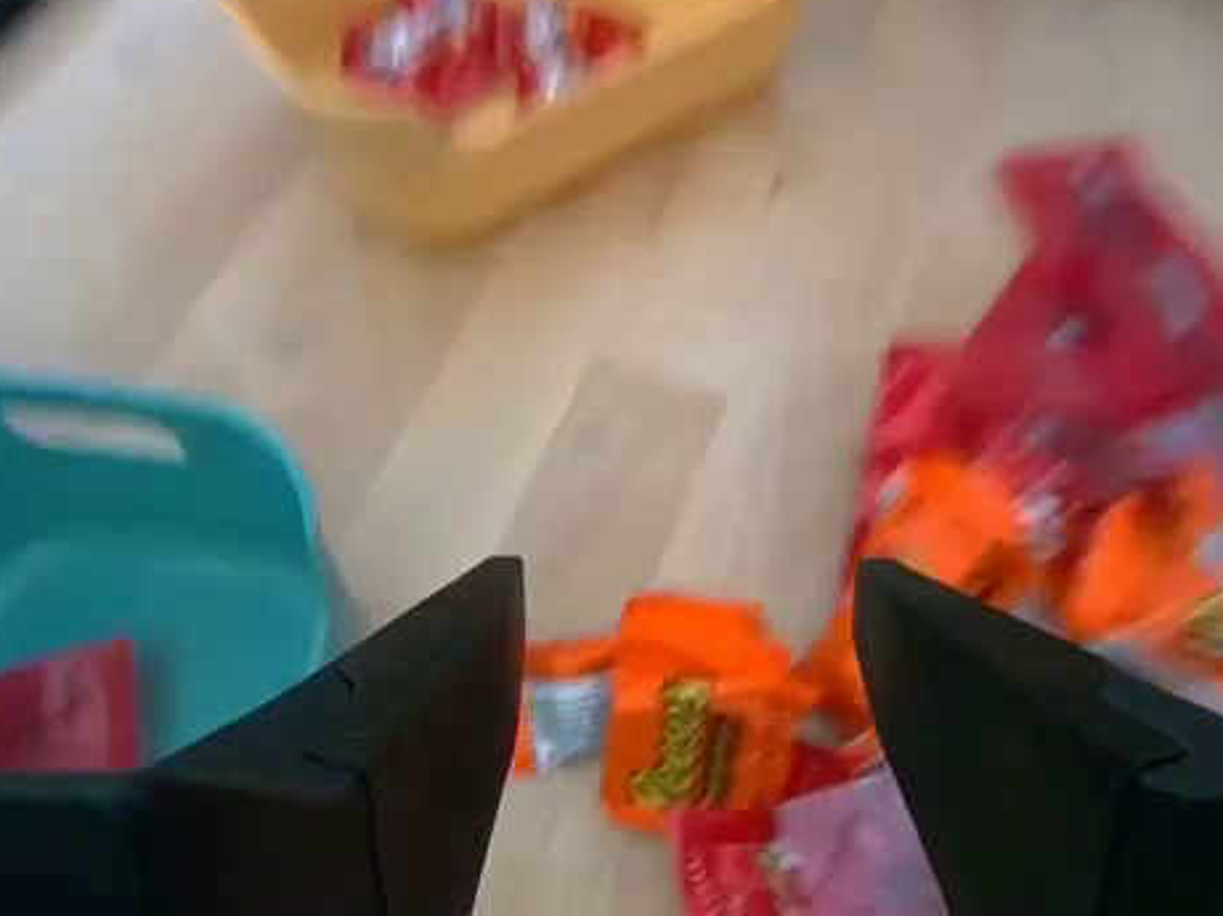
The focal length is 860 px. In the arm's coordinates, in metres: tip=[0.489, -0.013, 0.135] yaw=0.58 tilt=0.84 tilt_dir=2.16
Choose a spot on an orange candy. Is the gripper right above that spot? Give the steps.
Orange candy: pixel (685, 731)
Where the gripper would land: (679, 739)
Error right in the picture ≈ 0.001 m
Error up in the picture ≈ 0.002 m
Picture right, in the arm's axes = (cos(yaw), sin(yaw)) = (cos(0.58), sin(0.58)) = (0.836, 0.548)
Picture up, in the arm's axes = (-sin(yaw), cos(yaw)) = (-0.548, 0.836)
Move = error right × picture right + error up × picture up = 0.001 × (0.836, 0.548) + 0.002 × (-0.548, 0.836) = (0.000, 0.002) m
New position = tip + move = (0.489, -0.013) + (0.000, 0.002) = (0.489, -0.011) m
Distance to move = √(0.000² + 0.002²) = 0.002 m
Lined up (within 0.02 m)? 0.002 < 0.02, so yes
